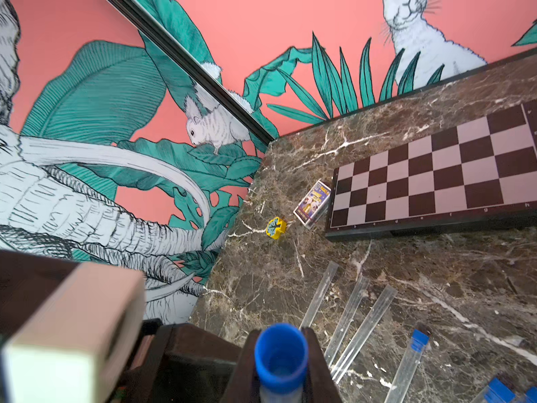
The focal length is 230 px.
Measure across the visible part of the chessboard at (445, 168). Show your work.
Real span ≈ 14.3 cm
Edges: (442, 130), (452, 231)
Apparent span = √((452 − 442)² + (231 − 130)²) = 101 px
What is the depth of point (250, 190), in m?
0.75
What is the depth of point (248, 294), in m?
0.52
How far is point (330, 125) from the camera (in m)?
0.59
